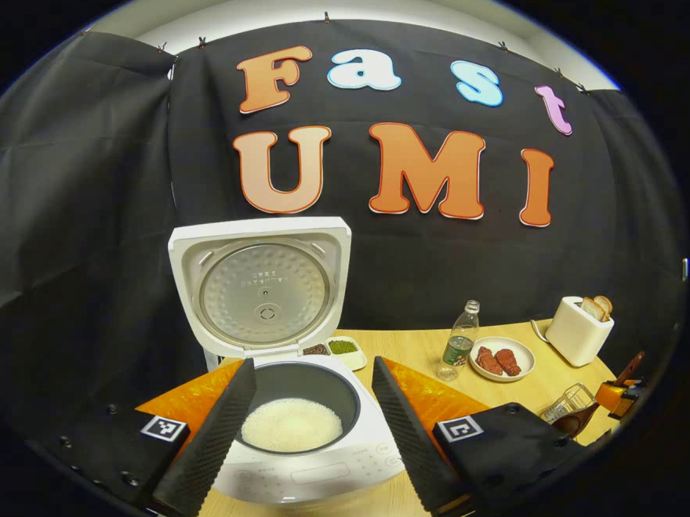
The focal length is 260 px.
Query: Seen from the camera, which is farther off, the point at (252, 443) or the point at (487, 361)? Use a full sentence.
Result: As for the point at (252, 443) and the point at (487, 361), the farther away is the point at (487, 361).
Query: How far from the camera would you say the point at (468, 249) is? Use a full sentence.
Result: Along the camera's viewing axis, the point at (468, 249) is 0.676 meters out.
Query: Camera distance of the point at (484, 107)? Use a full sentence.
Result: The point at (484, 107) sits 0.526 meters from the camera.
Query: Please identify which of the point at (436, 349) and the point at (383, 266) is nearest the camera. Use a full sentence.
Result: The nearer to the camera, of the point at (436, 349) and the point at (383, 266), is the point at (436, 349).
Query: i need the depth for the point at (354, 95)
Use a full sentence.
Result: Measured from the camera, the point at (354, 95) is 0.590 meters away.
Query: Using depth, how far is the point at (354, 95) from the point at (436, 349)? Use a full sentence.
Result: The direct distance between the point at (354, 95) and the point at (436, 349) works out to 0.854 meters.
